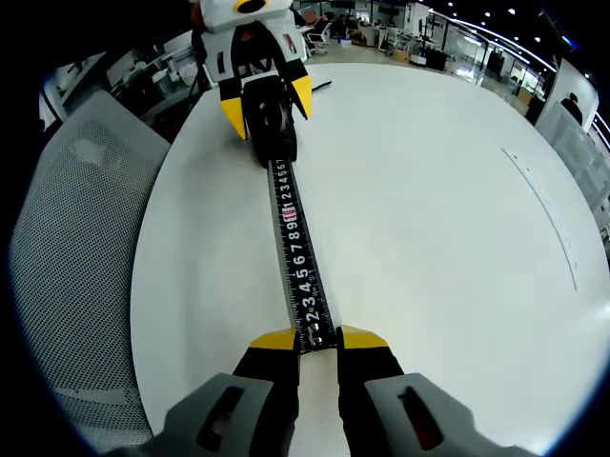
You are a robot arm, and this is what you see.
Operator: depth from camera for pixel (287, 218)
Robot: About 0.152 m.
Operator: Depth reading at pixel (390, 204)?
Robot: About 0.175 m.
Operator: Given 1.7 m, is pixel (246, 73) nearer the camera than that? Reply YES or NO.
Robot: YES.
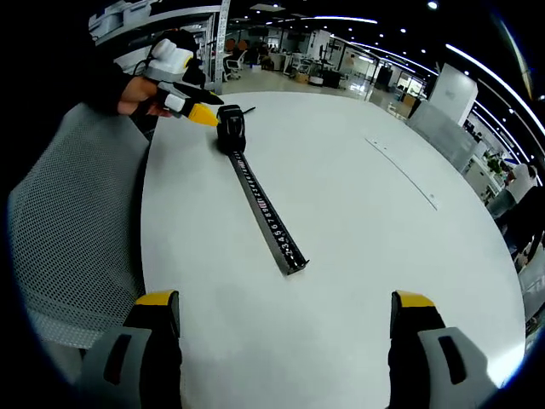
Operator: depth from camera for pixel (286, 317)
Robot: About 0.175 m.
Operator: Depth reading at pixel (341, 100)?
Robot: About 0.797 m.
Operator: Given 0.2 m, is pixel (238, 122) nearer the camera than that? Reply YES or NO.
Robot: NO.
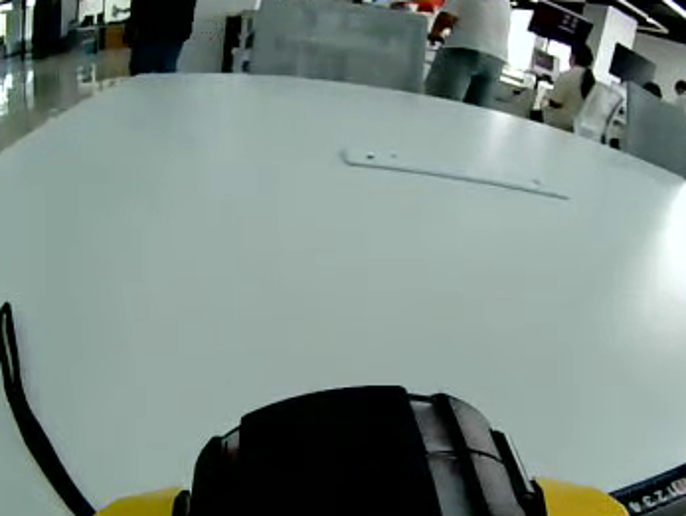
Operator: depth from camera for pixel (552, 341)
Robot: About 0.233 m.
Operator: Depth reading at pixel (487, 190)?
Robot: About 0.429 m.
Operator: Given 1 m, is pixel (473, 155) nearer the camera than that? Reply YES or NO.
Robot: YES.
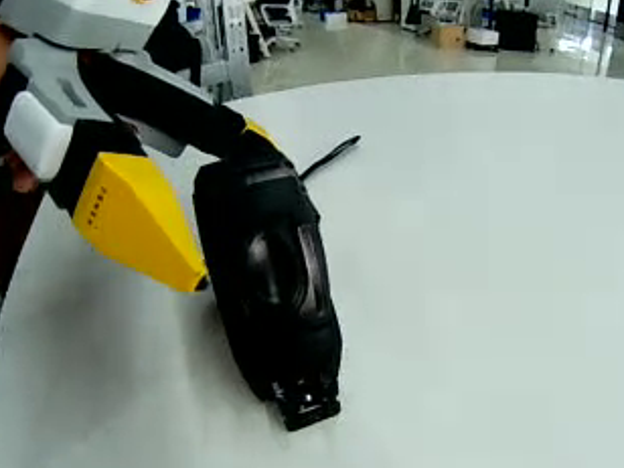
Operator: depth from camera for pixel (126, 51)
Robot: About 0.198 m.
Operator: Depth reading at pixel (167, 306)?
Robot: About 0.230 m.
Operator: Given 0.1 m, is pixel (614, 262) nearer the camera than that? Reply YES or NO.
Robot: NO.
